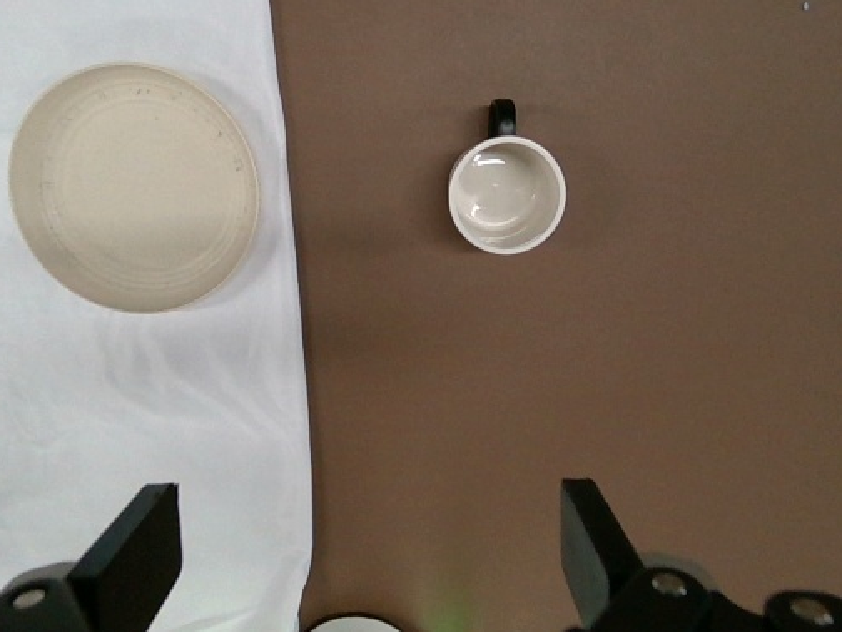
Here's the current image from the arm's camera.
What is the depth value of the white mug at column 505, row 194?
About 60.5 cm
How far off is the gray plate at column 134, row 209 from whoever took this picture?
About 60.6 cm
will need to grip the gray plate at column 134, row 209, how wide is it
About 22.6 cm
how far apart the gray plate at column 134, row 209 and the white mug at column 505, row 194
About 34.8 cm
